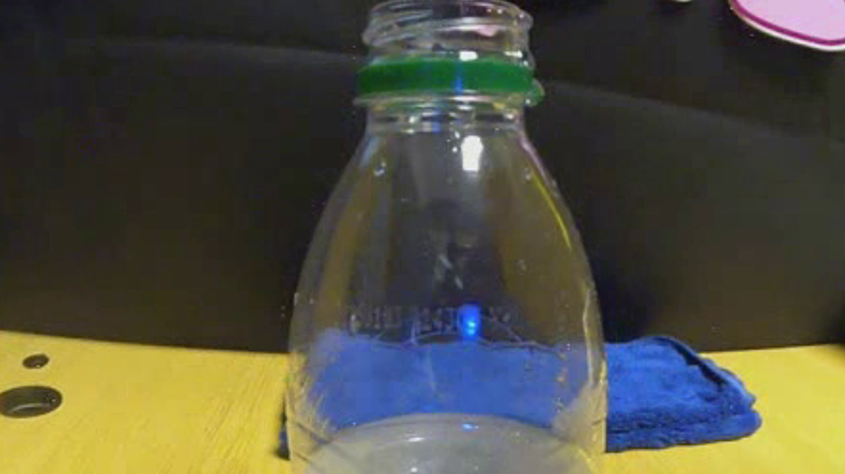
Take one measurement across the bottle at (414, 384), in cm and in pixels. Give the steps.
Real span ≈ 5.5 cm
Opposite edges: (289, 384), (605, 384)
Apparent span = 605 - 289 = 316 px
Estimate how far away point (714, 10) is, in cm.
37.4
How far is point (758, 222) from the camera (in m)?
0.46
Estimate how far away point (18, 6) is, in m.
0.30
